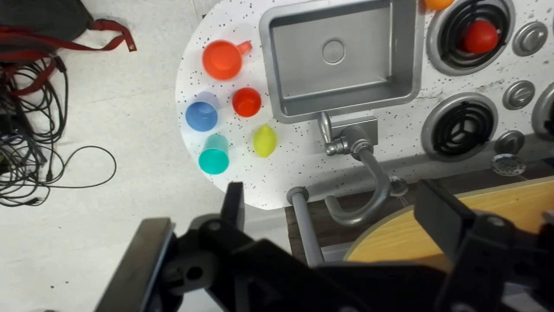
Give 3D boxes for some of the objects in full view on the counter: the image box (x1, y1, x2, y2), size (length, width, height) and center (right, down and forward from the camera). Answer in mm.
blue cup: [185, 92, 219, 132], [44, 44, 70], [-111, -71, 489] mm
red cup: [232, 88, 261, 117], [42, 40, 34], [-48, -89, 505] mm
yellow lemon: [254, 124, 277, 158], [53, 36, 35], [-20, -29, 535] mm

